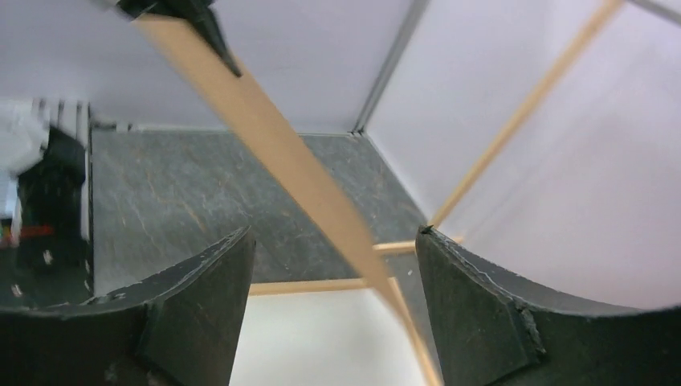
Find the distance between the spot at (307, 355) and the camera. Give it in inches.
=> Around 20.9 inches.
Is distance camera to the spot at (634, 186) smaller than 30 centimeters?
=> No.
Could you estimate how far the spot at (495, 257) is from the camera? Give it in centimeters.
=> Around 76.5 centimeters.
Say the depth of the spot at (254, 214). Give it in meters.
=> Around 0.693 meters.
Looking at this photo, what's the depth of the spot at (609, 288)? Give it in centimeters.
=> Around 58.6 centimeters.
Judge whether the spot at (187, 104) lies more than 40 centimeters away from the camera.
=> Yes.
